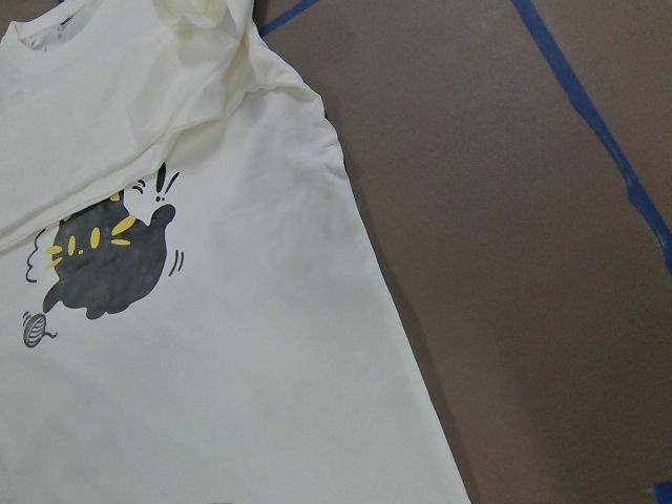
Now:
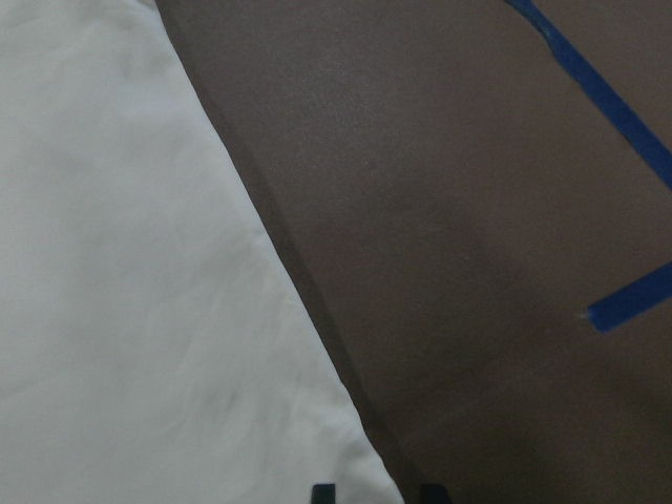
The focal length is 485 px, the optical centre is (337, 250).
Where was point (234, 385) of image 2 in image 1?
[400, 486]
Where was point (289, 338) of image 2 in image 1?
[436, 463]
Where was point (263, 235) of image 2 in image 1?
[420, 385]
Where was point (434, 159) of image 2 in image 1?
[551, 345]
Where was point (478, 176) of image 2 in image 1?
[584, 367]
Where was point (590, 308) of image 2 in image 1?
[656, 486]
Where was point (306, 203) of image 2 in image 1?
[452, 363]
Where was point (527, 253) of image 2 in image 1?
[613, 437]
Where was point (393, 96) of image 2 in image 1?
[524, 284]
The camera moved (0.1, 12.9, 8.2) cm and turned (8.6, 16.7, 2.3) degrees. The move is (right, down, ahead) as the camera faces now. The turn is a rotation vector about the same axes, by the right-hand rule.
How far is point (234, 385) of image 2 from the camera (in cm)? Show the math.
Match in image 1: (400, 486)
Lens distortion: small
With the camera's turn undone = (400, 486) rotated by (-8.6, -16.7, -2.3) degrees = (269, 585)
Shift in y = 585 - 385 = 200 px
Pixels from centre = 585 - 250 = 335 px
Depth = (focal length * move down - pixels from centre * move ahead) / shift = (485 * 12.9 - 335 * 8.2) / 200 = (6256.5 - 2747) / 200 = 3509.5 / 200 = 17.5 cm
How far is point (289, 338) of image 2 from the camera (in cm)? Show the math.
Match in image 1: (436, 463)
Lens distortion: small
With the camera's turn undone = (436, 463) rotated by (-8.6, -16.7, -2.3) degrees = (306, 550)
Shift in y = 550 - 338 = 212 px
Pixels from centre = 550 - 250 = 300 px
Depth = (focal length * move down - pixels from centre * move ahead) / shift = (485 * 12.9 - 300 * 8.2) / 212 = (6256.5 - 2460) / 212 = 3796.5 / 212 = 17.9 cm
